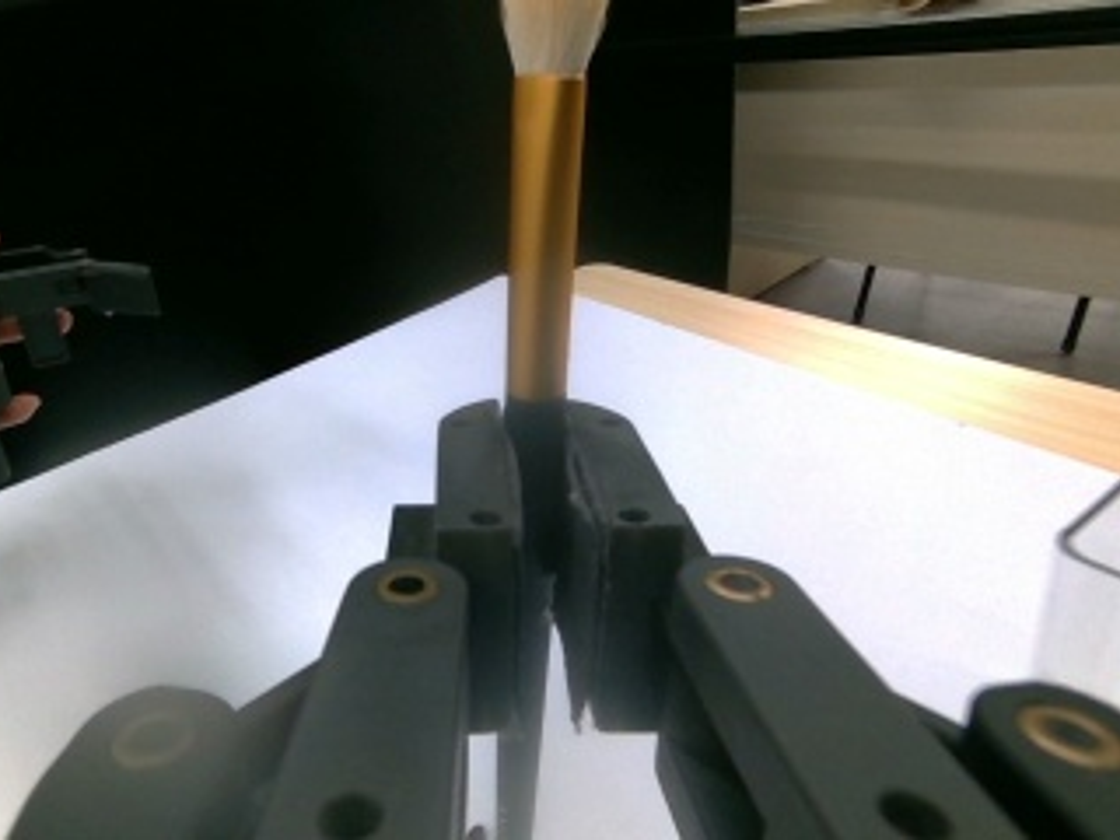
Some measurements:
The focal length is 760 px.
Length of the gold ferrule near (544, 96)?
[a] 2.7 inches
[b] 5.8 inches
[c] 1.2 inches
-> c
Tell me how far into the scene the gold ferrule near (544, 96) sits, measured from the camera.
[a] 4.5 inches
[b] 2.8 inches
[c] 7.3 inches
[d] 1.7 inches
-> b
